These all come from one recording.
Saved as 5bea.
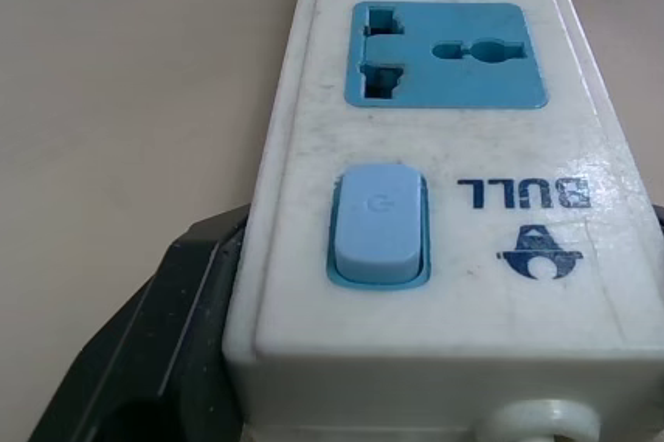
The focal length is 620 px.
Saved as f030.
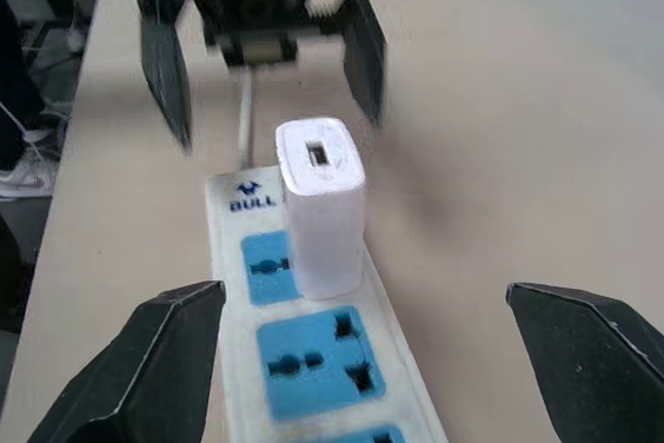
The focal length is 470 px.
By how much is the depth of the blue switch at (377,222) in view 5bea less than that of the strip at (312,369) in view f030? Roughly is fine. 0.07 m
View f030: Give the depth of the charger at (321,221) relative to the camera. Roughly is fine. 0.14 m
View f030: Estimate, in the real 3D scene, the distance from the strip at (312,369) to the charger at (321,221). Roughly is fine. 0.05 m
